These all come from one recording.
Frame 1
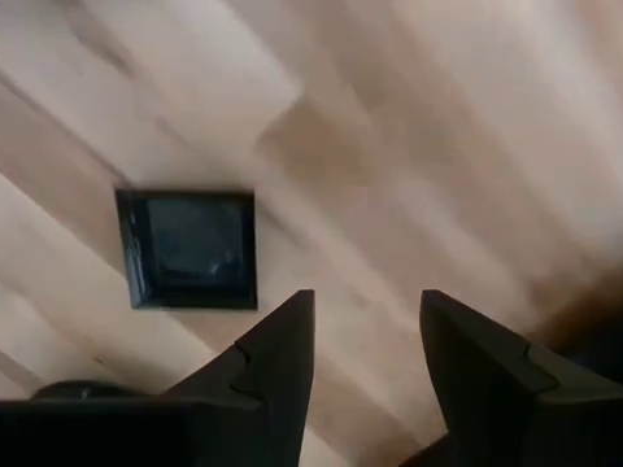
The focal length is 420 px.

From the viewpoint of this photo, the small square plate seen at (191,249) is twenty-two centimetres away.
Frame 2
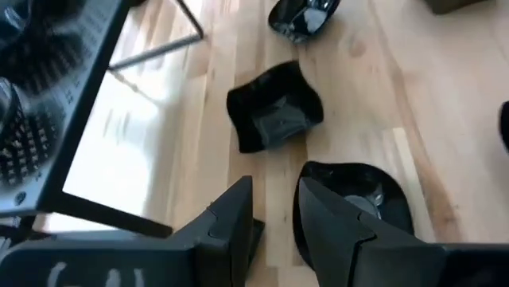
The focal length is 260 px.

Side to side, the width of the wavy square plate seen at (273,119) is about nine centimetres.
